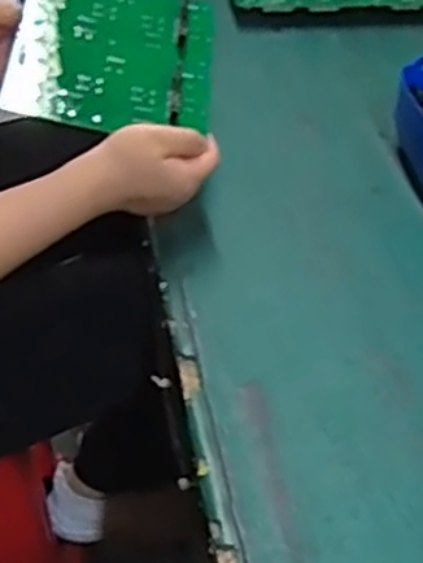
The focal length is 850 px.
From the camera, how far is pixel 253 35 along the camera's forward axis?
105.0 cm

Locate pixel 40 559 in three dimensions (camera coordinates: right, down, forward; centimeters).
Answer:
(-20.6, 33.7, 102.9)

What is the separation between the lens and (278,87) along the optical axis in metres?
0.922

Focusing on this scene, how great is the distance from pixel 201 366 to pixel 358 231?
0.681 ft

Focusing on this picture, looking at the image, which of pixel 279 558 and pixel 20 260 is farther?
pixel 20 260

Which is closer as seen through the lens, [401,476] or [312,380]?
[401,476]

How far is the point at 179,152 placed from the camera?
0.667 metres

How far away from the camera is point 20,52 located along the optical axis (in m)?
0.724

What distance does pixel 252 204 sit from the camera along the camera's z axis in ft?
2.463

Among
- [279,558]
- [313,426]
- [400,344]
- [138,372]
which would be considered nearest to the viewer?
[279,558]

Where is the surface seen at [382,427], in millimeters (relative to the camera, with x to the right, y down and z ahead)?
(115, 99, 566)

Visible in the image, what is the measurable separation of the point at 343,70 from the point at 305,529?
612mm

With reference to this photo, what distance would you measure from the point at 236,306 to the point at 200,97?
0.643ft

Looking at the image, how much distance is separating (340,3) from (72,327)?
0.563 metres

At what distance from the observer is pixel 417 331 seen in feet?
2.105

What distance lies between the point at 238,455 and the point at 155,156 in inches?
9.71

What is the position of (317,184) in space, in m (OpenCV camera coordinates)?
(0.097, -0.089, 0.778)

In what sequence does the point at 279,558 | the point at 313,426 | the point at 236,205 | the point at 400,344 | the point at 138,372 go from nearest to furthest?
the point at 279,558 → the point at 313,426 → the point at 400,344 → the point at 236,205 → the point at 138,372

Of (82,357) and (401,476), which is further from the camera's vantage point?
(82,357)

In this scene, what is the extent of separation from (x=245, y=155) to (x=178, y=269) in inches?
6.89

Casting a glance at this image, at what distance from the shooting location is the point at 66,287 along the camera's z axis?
779 millimetres

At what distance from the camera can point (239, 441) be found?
21.74 inches

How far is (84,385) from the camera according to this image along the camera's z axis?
0.816 m
